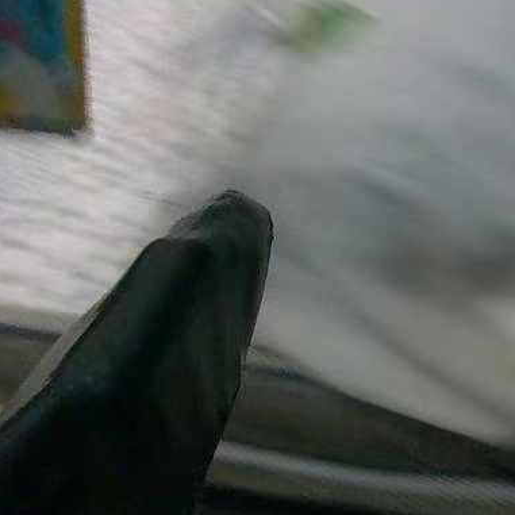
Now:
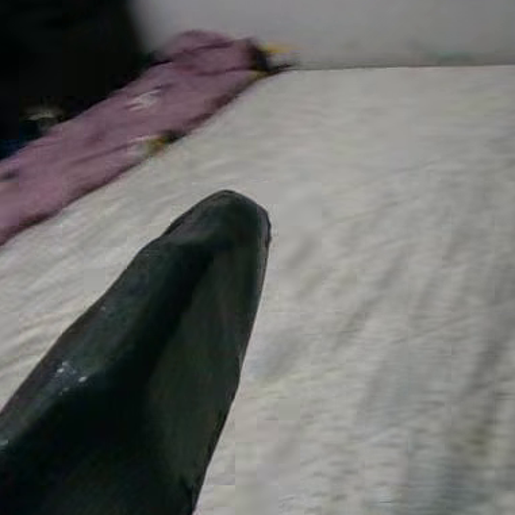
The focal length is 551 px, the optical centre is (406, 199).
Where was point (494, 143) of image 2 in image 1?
out of view
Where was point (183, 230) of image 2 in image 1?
on the gripper
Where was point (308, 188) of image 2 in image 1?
out of view
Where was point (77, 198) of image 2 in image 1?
out of view
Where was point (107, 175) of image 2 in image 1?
out of view
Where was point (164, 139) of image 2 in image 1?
out of view
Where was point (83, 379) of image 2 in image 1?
on the gripper
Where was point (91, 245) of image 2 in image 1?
out of view
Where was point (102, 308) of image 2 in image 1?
on the gripper
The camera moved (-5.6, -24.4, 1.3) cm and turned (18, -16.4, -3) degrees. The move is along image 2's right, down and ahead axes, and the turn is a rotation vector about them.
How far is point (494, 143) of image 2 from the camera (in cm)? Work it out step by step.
Same point in image 1: out of view, so can't triangulate
Depth by eye ≈ 100.2 cm
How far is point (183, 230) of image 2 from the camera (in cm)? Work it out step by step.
Same point in image 1: it moves with the camera, so can't triangulate
Depth by eye ≈ 7.8 cm
